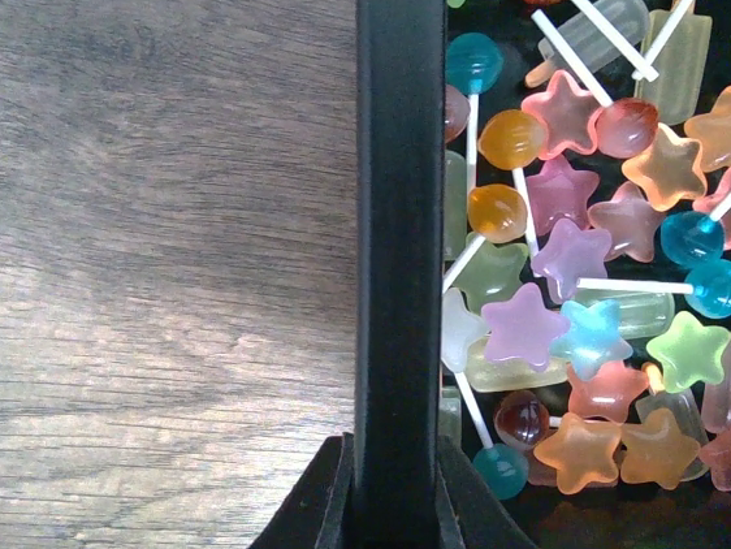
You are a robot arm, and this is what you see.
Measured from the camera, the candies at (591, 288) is 128 mm away.
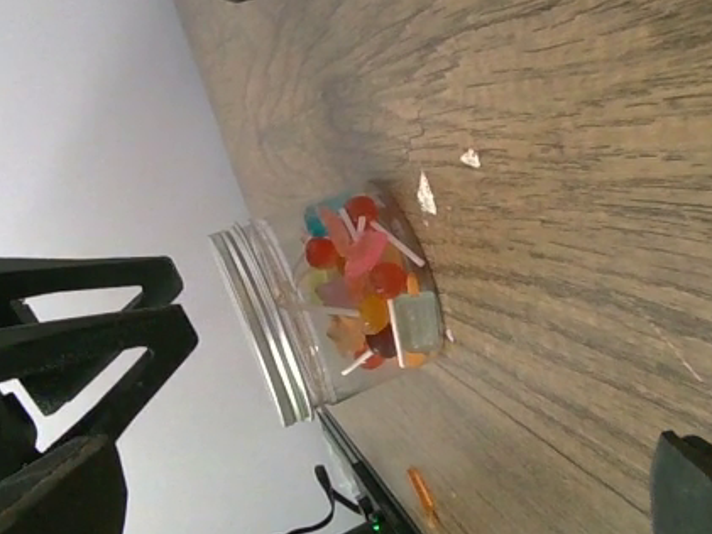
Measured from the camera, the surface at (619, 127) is 119 mm away.
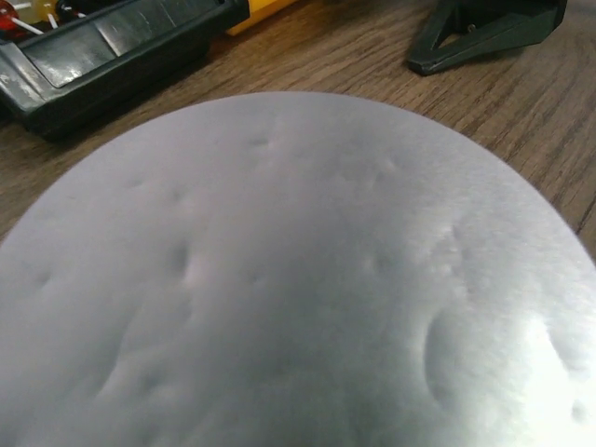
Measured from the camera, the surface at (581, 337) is 41 mm away.
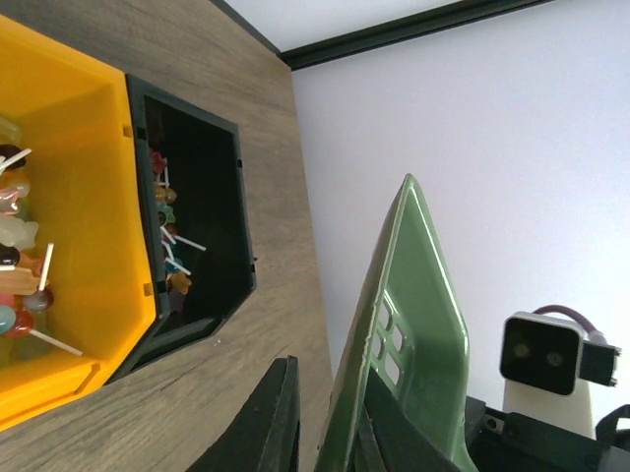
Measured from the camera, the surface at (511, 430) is 225 mm away.
